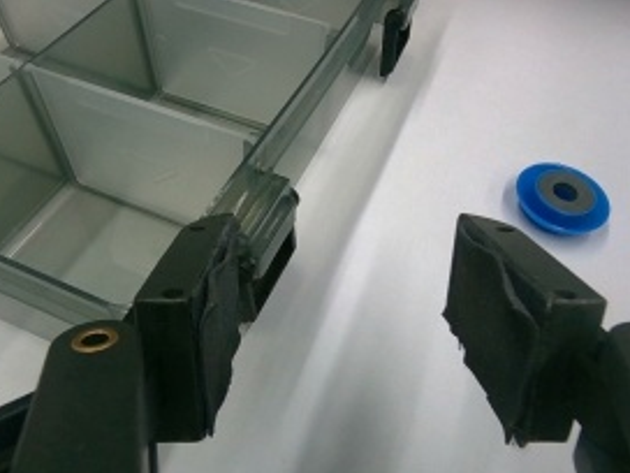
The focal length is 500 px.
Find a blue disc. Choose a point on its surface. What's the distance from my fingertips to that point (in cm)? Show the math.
Where the fingertips would meet: pixel (356, 304), depth ≈ 11.2 cm
Blue disc: pixel (563, 202), depth ≈ 15.2 cm
Forward = object depth - fingertip depth = 15.2 - 11.2 = 4.0 cm
Right of the fingertips ≈ 6.7 cm
Down from the fingertips ≈ -2.9 cm
Total distance = √(forward² + right² + down²) = √(4.0² + 6.7² + (-2.9)²) = 8.3 cm
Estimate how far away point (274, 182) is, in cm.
11.2
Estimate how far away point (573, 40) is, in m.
0.23
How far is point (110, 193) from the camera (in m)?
0.15
